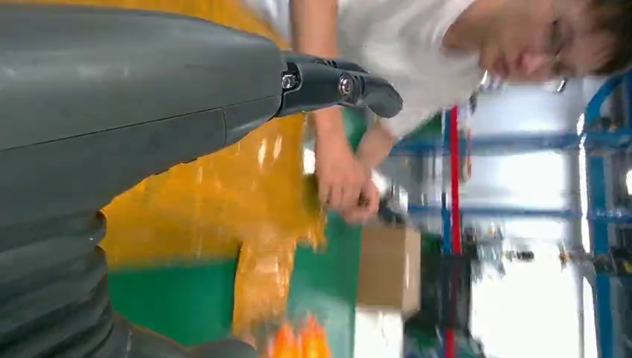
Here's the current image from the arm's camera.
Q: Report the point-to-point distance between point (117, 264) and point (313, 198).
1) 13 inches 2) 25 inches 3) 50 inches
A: 1) 13 inches
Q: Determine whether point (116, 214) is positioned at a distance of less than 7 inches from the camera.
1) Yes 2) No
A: 2) No
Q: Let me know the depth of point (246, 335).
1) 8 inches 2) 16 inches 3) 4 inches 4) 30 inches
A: 2) 16 inches
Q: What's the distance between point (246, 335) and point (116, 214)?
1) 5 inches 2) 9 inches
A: 2) 9 inches
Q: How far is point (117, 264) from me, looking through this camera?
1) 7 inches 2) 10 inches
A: 2) 10 inches
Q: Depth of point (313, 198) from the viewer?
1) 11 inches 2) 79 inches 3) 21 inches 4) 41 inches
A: 3) 21 inches
